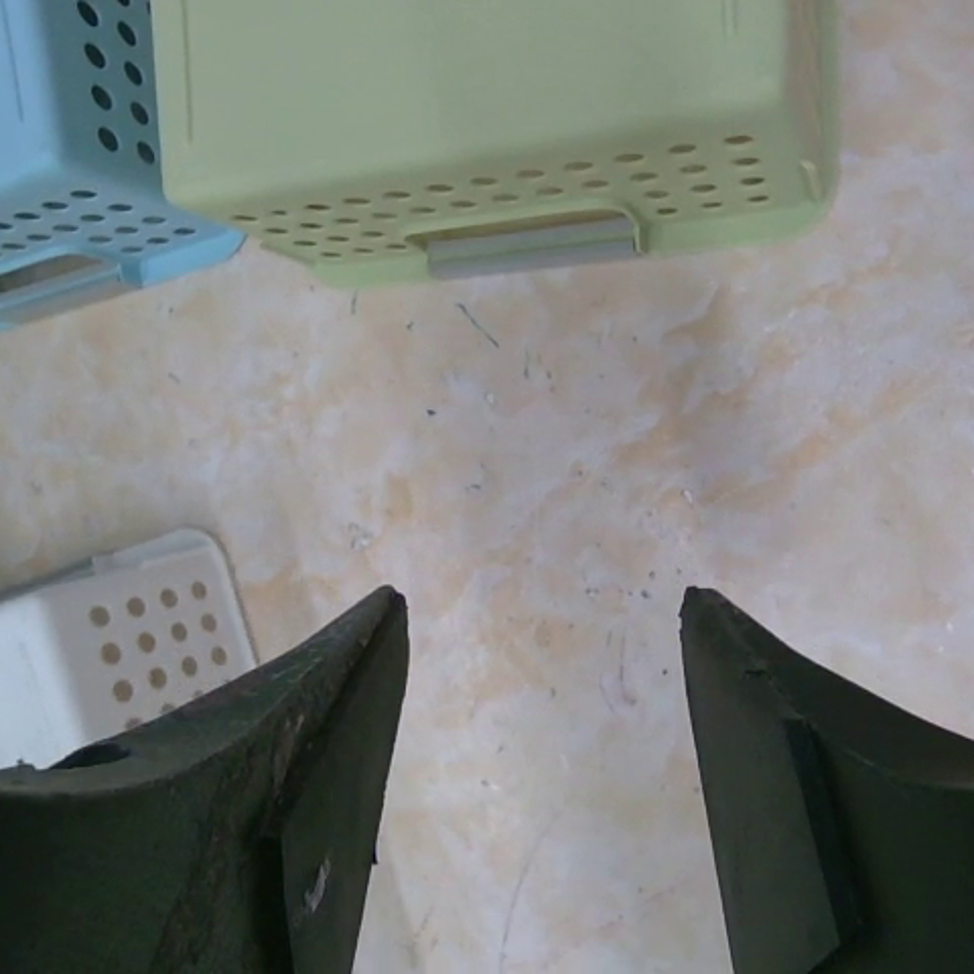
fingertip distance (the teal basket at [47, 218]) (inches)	10.8
